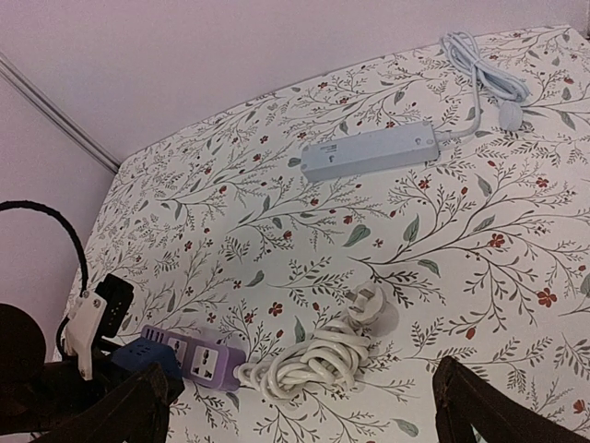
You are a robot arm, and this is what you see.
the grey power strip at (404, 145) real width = 47 millimetres
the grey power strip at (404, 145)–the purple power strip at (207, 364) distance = 323 millimetres
